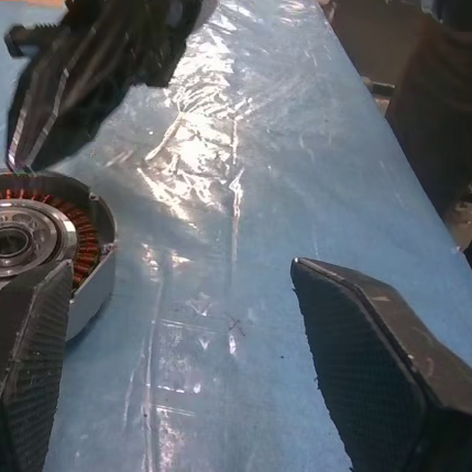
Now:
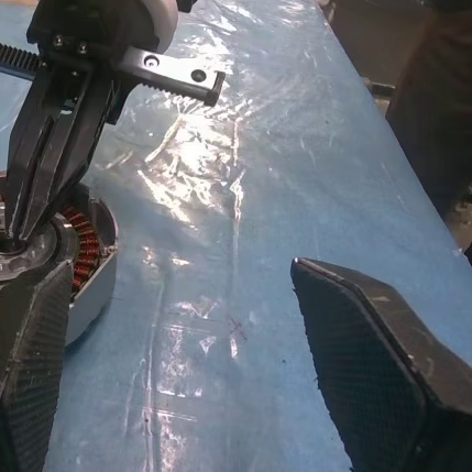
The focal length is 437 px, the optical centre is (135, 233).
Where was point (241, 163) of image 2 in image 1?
[240, 161]
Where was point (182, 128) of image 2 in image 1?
[182, 126]
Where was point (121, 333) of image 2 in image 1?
[121, 330]
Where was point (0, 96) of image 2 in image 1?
[1, 94]
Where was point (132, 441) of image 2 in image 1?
[131, 436]
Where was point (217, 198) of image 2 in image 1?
[216, 196]
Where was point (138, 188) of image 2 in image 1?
[137, 186]
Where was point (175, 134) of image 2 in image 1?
[175, 133]
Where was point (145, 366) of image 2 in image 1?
[145, 362]
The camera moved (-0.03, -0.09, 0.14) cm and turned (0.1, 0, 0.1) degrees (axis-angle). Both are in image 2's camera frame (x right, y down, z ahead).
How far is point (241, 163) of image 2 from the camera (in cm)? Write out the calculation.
In image 1: (240, 161)
Lens distortion: small
With the camera's turn undone = (240, 161) rotated by (-0.1, 0, -0.1) degrees = (240, 162)
Shift in x = 240 - 241 = -1 px, too small to triangulate
Depth by eye ~ 28.4 cm
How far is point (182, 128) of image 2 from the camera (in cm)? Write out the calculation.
In image 1: (182, 126)
Lens distortion: small
With the camera's turn undone = (182, 126) rotated by (-0.1, 0, -0.1) degrees = (182, 127)
Shift in y = 127 - 128 = -1 px, too small to triangulate
Depth by eye ~ 31.9 cm
